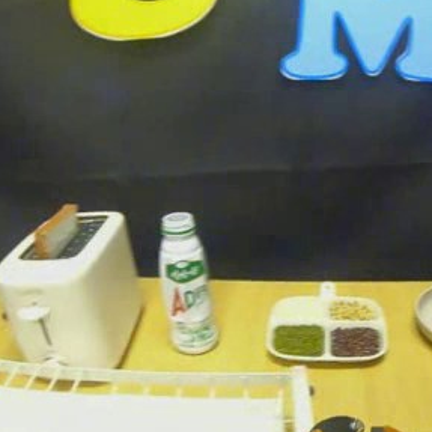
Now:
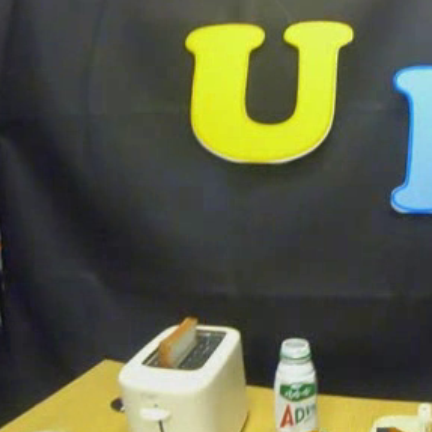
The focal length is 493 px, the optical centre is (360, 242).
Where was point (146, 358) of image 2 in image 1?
[24, 253]
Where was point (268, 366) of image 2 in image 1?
[154, 248]
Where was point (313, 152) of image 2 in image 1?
[198, 24]
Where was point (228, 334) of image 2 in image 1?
[110, 219]
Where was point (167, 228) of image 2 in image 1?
[47, 119]
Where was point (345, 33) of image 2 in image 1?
out of view
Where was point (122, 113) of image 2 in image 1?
[0, 8]
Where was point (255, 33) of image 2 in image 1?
out of view
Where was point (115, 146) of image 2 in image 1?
out of view
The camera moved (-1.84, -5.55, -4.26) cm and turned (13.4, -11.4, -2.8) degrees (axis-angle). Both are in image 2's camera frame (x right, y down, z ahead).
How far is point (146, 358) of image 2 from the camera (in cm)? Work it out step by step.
In image 1: (24, 253)
Lens distortion: too large to triangulate
Estimated depth ≈ 56.5 cm
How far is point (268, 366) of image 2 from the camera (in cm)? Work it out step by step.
In image 1: (154, 248)
Lens distortion: too large to triangulate
Estimated depth ≈ 93.1 cm
